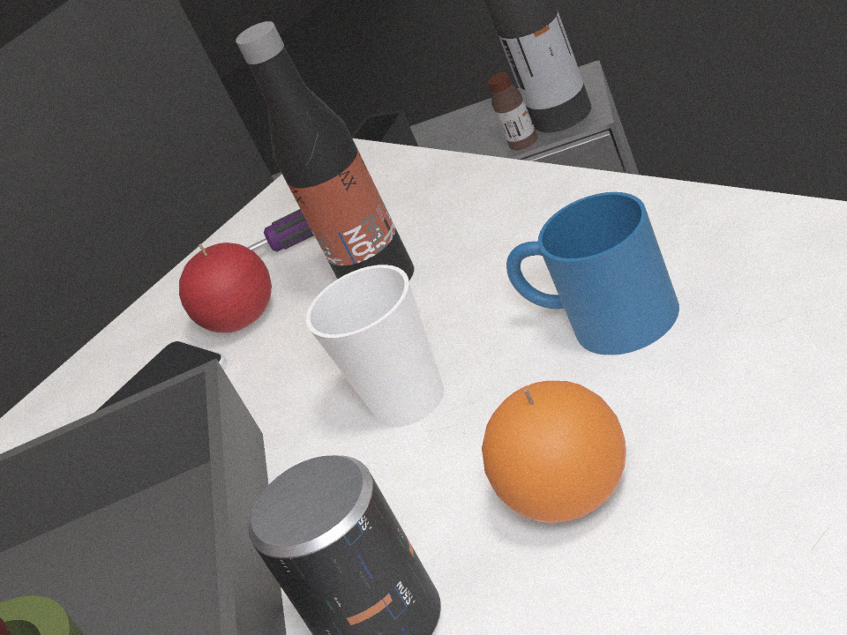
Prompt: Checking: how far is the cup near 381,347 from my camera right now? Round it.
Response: Approx. 35 inches.

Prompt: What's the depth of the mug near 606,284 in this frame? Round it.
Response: Approx. 34 inches.

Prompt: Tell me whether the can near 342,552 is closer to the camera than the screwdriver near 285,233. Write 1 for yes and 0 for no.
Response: 1

